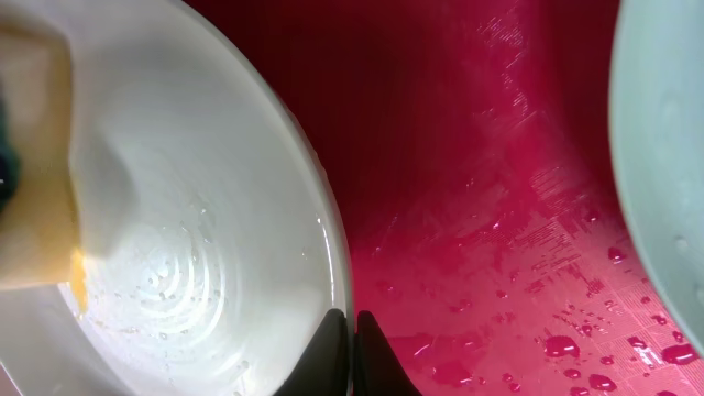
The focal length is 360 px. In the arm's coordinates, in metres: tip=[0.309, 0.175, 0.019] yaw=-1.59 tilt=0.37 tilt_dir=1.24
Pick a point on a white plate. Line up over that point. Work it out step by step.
White plate: pixel (213, 238)
Going straight down, the gripper lands at: (375, 280)
Gap right in the picture ≈ -0.056 m
Gap up in the picture ≈ 0.010 m
Picture right, in the arm's axes = (cos(yaw), sin(yaw)) = (cos(-1.59), sin(-1.59)) = (-0.019, -1.000)
Picture up, in the arm's axes = (-sin(yaw), cos(yaw)) = (1.000, -0.019)
Move = gap right * picture right + gap up * picture up = -0.056 * (-0.019, -1.000) + 0.010 * (1.000, -0.019) = (0.011, 0.056) m
New position = tip + move = (0.309, 0.175) + (0.011, 0.056) = (0.320, 0.231) m
Distance to move = sqrt(0.011^2 + 0.056^2) = 0.057 m
Lined up already (within 0.02 m)? 0.057 >= 0.02, so no
